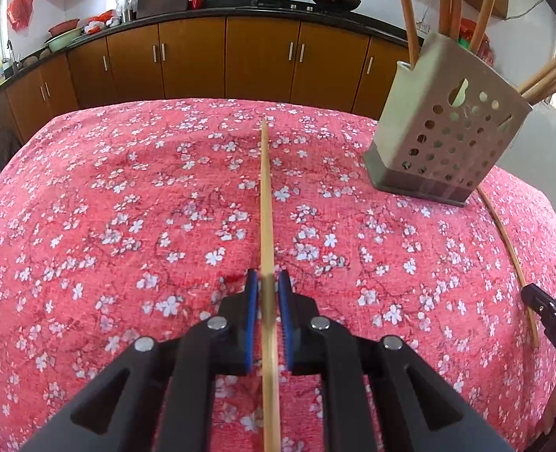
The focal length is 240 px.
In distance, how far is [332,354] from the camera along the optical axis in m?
0.064

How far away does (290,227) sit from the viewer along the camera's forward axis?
154 mm

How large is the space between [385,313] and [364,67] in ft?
4.456

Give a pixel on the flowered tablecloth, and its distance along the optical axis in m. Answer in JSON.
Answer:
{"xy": [114, 220], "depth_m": 0.138}

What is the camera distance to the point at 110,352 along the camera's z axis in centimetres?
8.8

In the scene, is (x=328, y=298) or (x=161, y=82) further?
(x=161, y=82)

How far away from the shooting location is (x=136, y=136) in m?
0.201

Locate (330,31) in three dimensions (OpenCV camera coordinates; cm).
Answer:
(28.3, -98.7, 88.6)

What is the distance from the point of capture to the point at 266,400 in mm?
81

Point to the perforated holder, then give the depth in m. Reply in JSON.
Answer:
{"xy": [445, 147], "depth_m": 0.151}

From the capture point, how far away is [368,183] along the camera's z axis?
194mm

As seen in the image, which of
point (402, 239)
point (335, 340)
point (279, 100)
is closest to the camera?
point (335, 340)

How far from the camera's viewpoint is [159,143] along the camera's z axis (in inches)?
7.71

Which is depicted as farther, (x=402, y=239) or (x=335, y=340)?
(x=402, y=239)

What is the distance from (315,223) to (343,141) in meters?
0.119

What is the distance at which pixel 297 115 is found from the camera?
257 millimetres

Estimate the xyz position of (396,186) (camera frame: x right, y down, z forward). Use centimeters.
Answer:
(10.7, -3.5, 19.2)

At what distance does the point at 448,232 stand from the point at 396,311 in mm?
104

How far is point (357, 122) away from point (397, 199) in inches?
5.26
